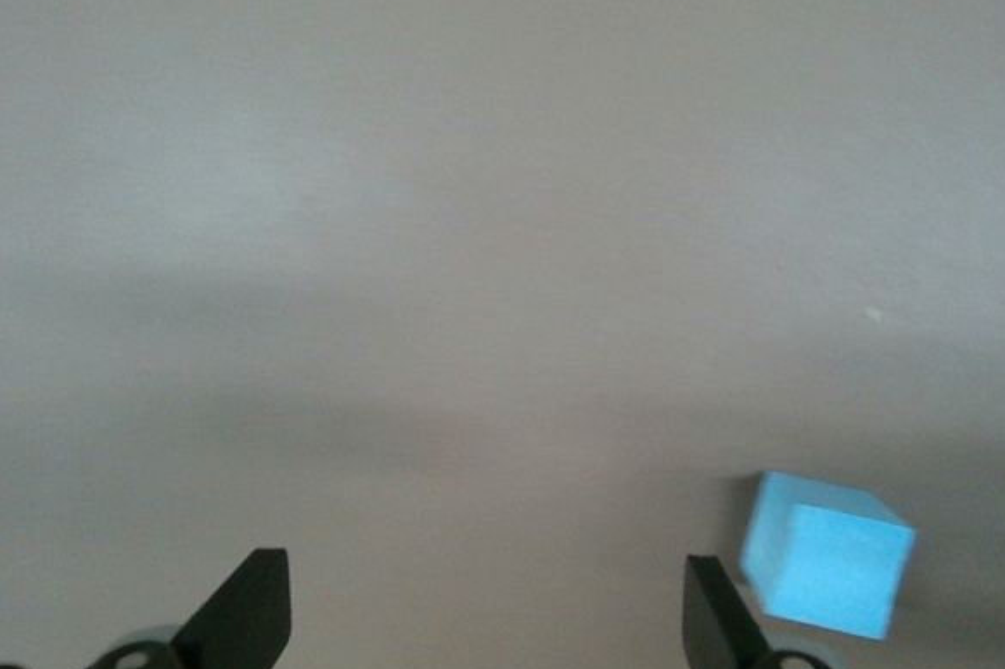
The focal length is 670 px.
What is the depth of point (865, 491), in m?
0.39
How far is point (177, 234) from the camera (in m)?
0.41
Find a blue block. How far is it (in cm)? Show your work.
Position in the image: (825, 548)
Endpoints: (748, 535), (901, 573)
Apparent span = √((901 − 748)² + (573 − 535)²) = 158 px
Actual span ≈ 8.2 cm
Distance = focal length × actual span / apparent span = 670 × 8.2 / 158 = 34.8 cm
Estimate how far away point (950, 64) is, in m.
0.36
